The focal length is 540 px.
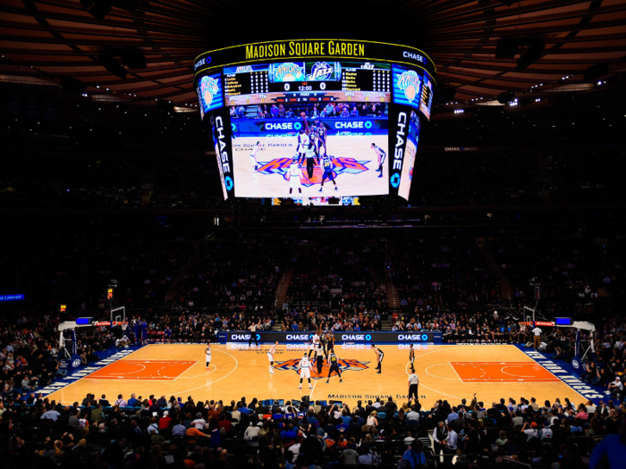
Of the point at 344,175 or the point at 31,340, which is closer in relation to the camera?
the point at 344,175

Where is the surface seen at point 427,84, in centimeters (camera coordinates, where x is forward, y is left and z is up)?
(1858, -397, 520)

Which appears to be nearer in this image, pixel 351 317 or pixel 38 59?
pixel 38 59

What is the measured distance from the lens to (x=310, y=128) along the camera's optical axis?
1823 centimetres

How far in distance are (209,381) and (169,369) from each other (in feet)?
11.7

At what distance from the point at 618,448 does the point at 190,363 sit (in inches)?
1019

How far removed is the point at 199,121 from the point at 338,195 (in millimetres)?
35078

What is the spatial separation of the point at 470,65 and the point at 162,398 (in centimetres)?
1608

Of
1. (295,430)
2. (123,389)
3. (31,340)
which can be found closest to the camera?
(295,430)

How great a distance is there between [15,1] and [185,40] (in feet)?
15.5

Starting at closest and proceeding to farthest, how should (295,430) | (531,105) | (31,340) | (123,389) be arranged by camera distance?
(295,430) < (123,389) < (31,340) < (531,105)

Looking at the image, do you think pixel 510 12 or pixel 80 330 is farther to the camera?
pixel 80 330

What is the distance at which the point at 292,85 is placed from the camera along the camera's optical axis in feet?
57.1

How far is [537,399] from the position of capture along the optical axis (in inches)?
846

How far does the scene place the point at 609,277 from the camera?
39656 mm

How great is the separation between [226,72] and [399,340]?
22.3 m

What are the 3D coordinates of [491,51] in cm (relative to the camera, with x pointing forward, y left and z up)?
(1762, -585, 601)

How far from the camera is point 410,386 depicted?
21.1 metres

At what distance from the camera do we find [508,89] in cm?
2411

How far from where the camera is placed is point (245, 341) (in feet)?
113

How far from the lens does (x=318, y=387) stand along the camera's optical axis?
79.5 feet

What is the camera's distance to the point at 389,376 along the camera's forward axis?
2591 cm

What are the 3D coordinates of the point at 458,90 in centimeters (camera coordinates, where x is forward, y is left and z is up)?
(2500, -676, 670)
